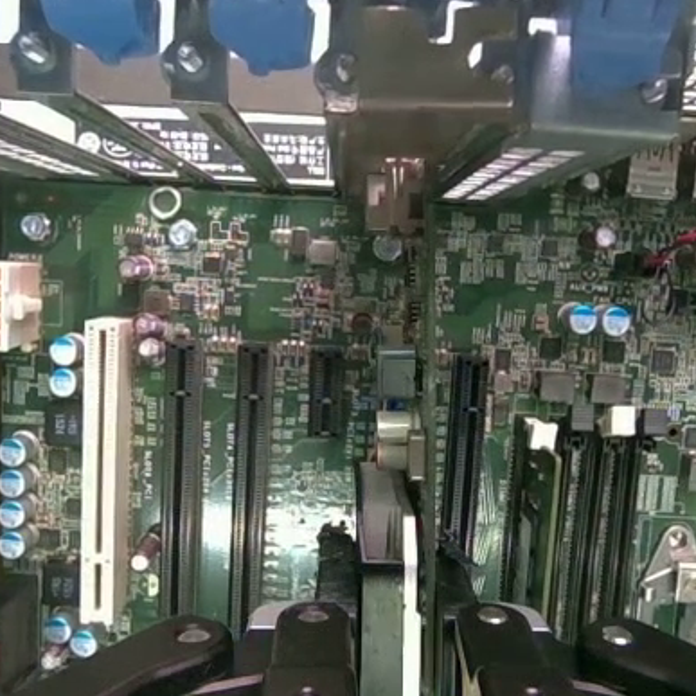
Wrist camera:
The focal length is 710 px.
Query: To grasp the white connector at 108,385, what opening width is needed?
Result: 0.013 metres.
Query: Tell me the actual length of the white connector at 108,385.
A. 0.046 metres
B. 0.087 metres
C. 0.024 metres
D. 0.163 metres
Result: B. 0.087 metres
Query: What's the depth of the white connector at 108,385 in this frame?
A. 0.195 metres
B. 0.101 metres
Result: A. 0.195 metres
